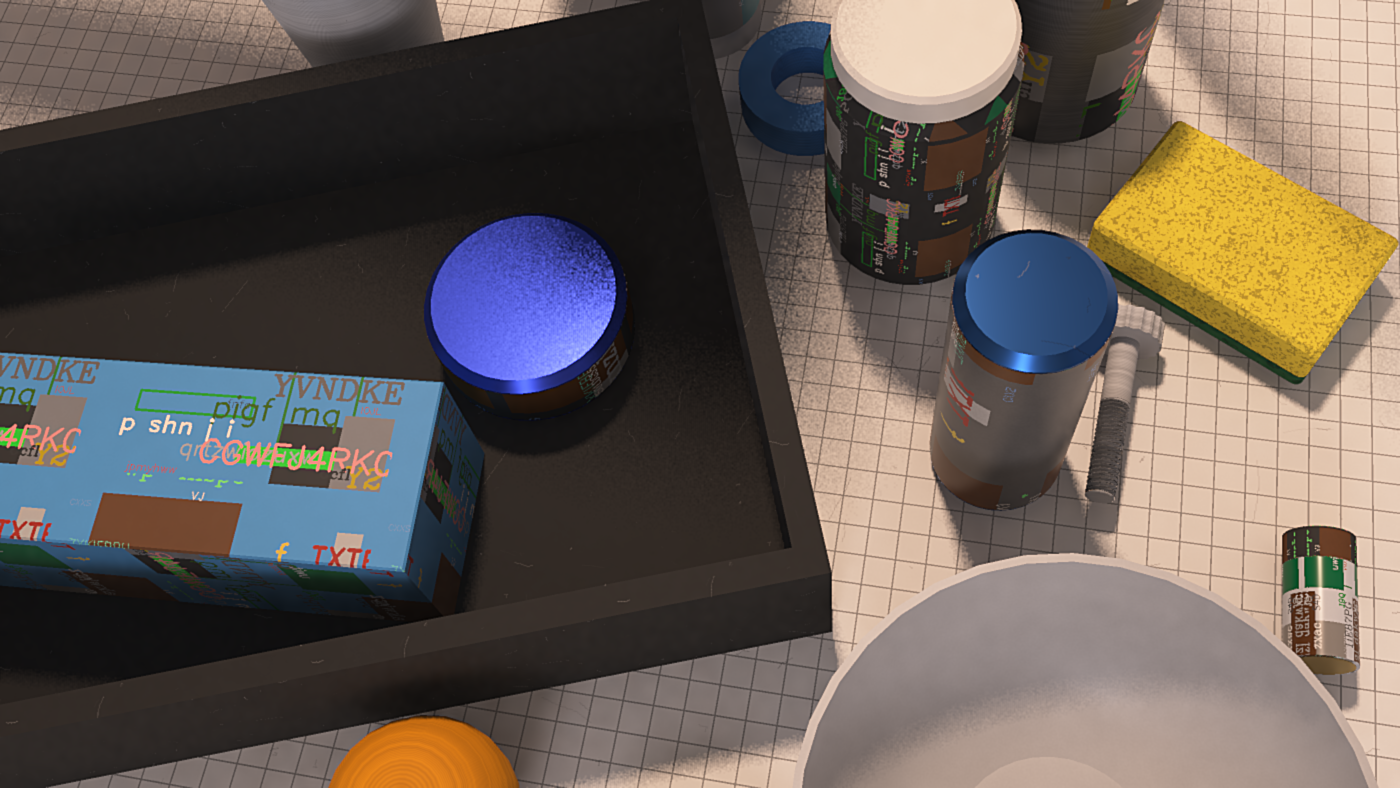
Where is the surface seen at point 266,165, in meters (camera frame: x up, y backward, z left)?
(0.101, -0.635, 0.193)

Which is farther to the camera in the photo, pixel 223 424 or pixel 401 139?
pixel 401 139

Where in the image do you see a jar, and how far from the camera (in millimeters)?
(917, 130), 514 millimeters

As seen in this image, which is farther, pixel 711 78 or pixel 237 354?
pixel 237 354

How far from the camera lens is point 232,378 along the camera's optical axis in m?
0.542

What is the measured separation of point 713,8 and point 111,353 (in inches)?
12.18

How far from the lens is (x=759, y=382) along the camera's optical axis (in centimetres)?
52.1

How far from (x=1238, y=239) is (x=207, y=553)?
16.49 inches

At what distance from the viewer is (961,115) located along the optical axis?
50.9 cm

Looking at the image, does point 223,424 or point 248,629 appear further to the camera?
point 248,629

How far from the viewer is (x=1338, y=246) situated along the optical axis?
57.6cm

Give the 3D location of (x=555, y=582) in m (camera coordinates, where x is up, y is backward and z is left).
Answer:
(-0.075, -0.571, 0.058)

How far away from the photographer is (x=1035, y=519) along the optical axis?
1.864 feet

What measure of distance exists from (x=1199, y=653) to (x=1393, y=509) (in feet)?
0.400

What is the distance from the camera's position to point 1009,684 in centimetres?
52.5

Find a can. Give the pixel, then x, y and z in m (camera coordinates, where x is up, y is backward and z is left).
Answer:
(1018, 365), at (0.009, -0.453, -0.101)

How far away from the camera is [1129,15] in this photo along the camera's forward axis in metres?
0.562

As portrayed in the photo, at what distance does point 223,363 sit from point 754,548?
9.81 inches

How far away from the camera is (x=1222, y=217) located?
586 mm
